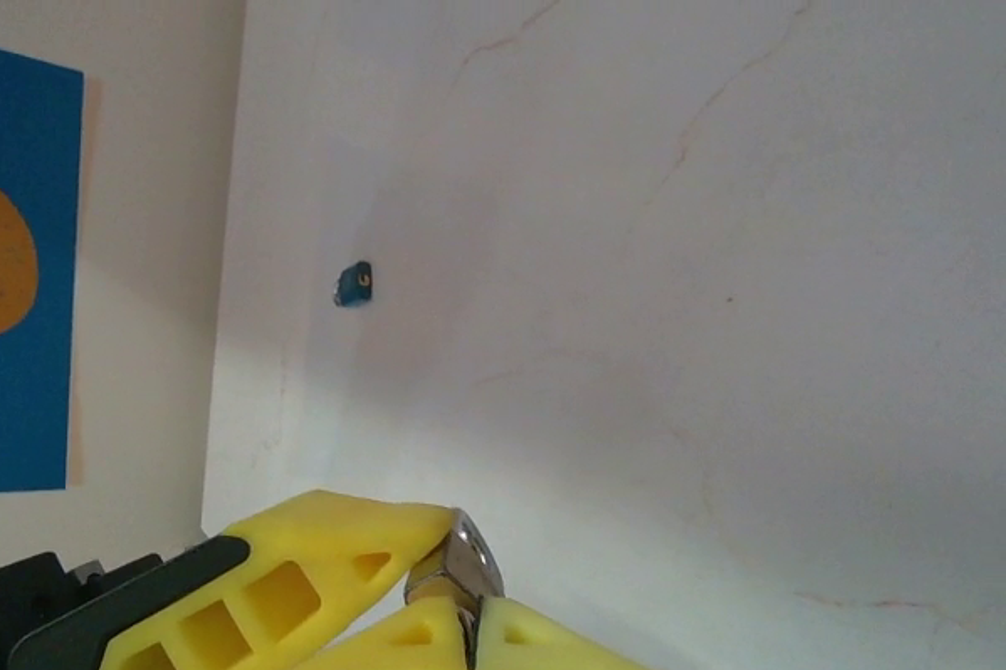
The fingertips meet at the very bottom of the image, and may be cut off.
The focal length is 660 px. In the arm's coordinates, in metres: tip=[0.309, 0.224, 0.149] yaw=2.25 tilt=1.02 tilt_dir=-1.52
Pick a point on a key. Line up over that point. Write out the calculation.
Key: pixel (462, 568)
Where the gripper would land: (885, 547)
Offset right in the picture ~ -0.014 m
Offset up in the picture ~ 0.006 m (as if seen from straight overhead; perspective puts the point's pixel below the landing spot)
Picture right, in the arm's axes = (cos(yaw), sin(yaw)) = (cos(2.25), sin(2.25)) = (-0.628, 0.778)
Picture up, in the arm's axes = (-sin(yaw), cos(yaw)) = (-0.778, -0.628)
Move = offset right * picture right + offset up * picture up = -0.014 * (-0.628, 0.778) + 0.006 * (-0.778, -0.628) = (0.004, -0.015) m
Goal = tip + move = (0.309, 0.224) + (0.004, -0.015) = (0.313, 0.209) m
Length of the move = sqrt(0.004**2 + (-0.015)**2) = 0.016 m
Lined up before moving (within 0.02 m)? 0.016 < 0.02, so yes
